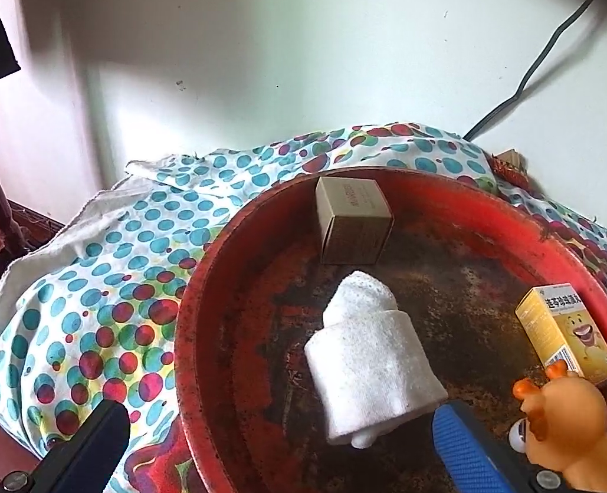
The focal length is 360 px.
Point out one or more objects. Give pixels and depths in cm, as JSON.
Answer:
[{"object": "tray", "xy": [189, 370], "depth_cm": 13.9}, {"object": "polka-dot cloth", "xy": [95, 299], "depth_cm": 32.1}, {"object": "toy", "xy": [573, 441], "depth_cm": 10.9}]

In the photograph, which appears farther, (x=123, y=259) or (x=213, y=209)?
(x=213, y=209)

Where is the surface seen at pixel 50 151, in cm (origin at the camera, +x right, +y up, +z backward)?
(-66.7, 28.3, -78.5)

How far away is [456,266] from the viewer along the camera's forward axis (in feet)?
0.901

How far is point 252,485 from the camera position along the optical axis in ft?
0.451

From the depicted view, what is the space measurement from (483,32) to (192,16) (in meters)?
0.407

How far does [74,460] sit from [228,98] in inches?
21.97

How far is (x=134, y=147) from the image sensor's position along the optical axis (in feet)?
2.206

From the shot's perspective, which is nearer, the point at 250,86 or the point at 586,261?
the point at 586,261

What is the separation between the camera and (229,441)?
0.149 m

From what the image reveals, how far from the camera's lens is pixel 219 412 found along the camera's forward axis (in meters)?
0.158

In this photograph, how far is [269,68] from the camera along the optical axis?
19.02 inches

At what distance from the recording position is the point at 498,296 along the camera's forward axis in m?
0.258

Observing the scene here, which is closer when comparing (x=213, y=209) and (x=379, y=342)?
(x=379, y=342)

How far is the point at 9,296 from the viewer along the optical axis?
1.134 feet

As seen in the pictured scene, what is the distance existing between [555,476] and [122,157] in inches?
32.44

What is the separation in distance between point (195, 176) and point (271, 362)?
413 mm

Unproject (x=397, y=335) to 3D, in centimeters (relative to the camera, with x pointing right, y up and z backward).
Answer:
(4.2, -3.9, -15.5)
